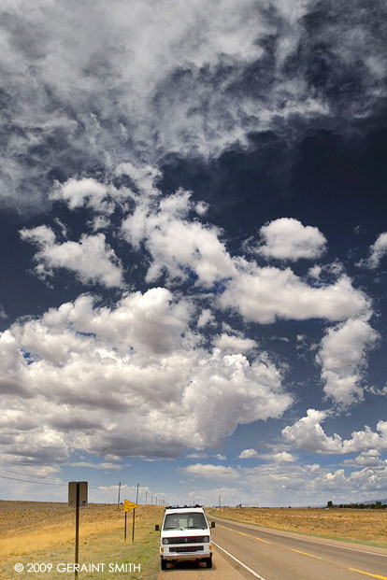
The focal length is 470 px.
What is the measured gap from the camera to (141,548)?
2667cm

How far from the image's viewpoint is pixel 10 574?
17.5 m

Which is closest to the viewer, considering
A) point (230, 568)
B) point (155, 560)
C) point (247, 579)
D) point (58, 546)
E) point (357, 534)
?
point (247, 579)

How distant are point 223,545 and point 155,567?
11.1 m

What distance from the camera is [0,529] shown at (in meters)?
77.8

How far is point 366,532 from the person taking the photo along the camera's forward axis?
159 feet

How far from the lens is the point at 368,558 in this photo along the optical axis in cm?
2002

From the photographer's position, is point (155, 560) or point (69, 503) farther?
point (155, 560)

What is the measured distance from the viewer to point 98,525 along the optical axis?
59.8m

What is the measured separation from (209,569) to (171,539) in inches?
66.8

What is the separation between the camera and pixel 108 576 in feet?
50.6

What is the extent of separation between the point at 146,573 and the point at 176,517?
2881mm

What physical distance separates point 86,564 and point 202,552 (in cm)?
524

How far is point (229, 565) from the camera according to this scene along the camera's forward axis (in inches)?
703

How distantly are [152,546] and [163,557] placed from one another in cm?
1302

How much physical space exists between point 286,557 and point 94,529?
3617 cm

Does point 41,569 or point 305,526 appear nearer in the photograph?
point 41,569

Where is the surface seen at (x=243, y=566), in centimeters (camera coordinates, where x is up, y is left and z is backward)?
(-1036, -187, -1748)

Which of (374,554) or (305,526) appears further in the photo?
(305,526)

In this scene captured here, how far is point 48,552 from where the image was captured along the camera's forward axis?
26.9 m

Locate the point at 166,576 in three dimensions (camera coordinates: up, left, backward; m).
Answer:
(-9.50, 0.88, -15.45)

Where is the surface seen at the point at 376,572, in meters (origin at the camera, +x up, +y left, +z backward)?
(-9.43, -6.11, -15.60)

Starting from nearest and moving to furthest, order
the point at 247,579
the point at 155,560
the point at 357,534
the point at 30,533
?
the point at 247,579 → the point at 155,560 → the point at 357,534 → the point at 30,533
